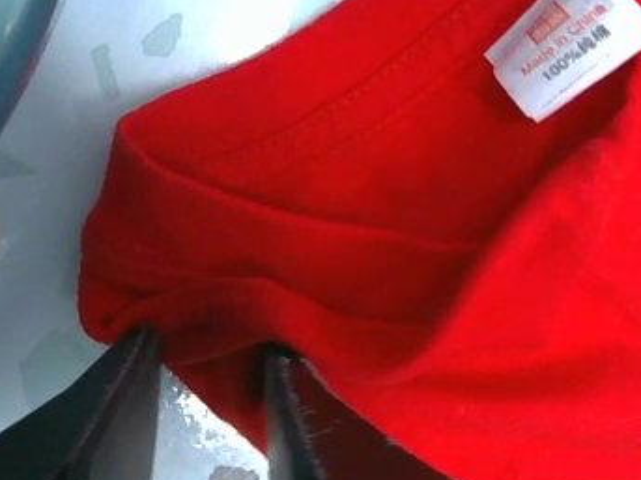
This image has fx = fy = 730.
| estimated depth of the point at (544, 34) | 13.9 cm |
| white label in frame | YES |
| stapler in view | NO |
